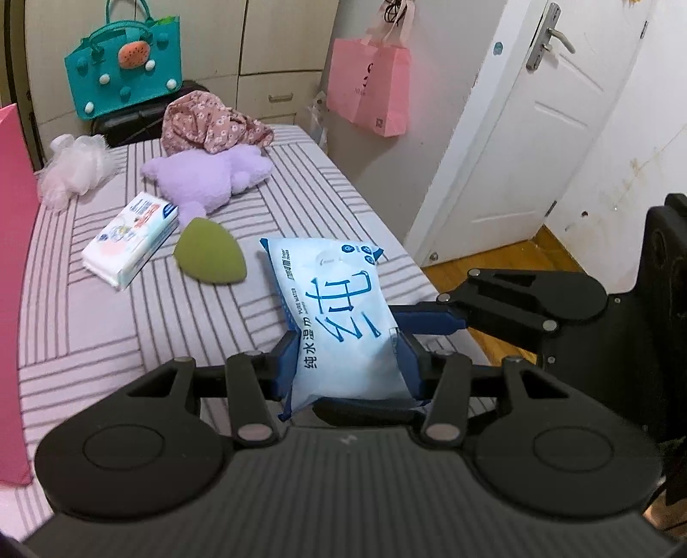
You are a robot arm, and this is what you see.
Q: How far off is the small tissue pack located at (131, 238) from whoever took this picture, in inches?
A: About 7.4in.
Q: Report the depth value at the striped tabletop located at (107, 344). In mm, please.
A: About 155mm.
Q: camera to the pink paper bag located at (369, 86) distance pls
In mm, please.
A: About 799mm.
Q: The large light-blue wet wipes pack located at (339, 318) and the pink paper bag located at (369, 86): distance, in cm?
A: About 82.8cm.
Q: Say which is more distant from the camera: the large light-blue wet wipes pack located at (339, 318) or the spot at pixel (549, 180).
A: The spot at pixel (549, 180).
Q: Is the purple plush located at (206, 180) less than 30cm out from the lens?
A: Yep.
